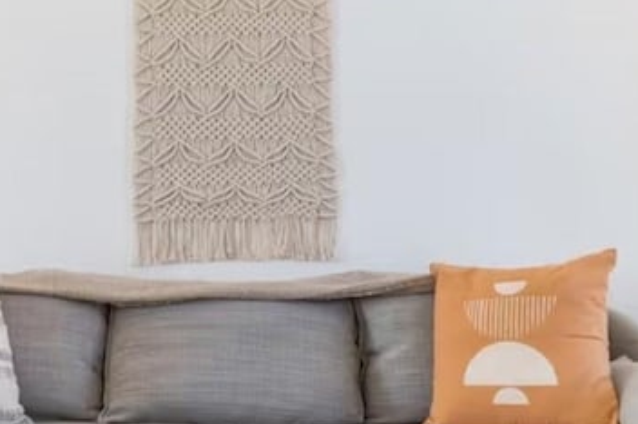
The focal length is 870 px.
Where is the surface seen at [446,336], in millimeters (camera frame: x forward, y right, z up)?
(2248, 322, -316)

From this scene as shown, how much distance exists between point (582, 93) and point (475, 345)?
102 cm

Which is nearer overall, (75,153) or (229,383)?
(229,383)

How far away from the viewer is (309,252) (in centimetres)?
271

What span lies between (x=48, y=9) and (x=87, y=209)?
0.64 meters

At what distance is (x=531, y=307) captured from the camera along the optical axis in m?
2.23

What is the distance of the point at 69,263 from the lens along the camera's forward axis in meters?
2.65

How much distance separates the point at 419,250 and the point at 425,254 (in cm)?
2

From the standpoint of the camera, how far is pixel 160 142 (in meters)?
2.68

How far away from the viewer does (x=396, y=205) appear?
2.75m

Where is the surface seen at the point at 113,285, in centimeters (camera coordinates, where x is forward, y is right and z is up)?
(240, -58, -21)

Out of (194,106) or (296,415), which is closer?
(296,415)

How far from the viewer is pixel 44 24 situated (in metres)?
2.67

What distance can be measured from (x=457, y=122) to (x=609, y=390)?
0.98m

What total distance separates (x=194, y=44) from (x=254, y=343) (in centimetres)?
99

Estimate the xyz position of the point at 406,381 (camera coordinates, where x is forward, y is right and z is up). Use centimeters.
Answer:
(230, 23, -44)

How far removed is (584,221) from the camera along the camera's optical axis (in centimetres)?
280

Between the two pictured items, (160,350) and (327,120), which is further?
(327,120)

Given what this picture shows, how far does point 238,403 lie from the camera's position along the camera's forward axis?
2215 mm

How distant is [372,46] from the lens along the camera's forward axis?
9.05 feet

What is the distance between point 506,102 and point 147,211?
1.17m
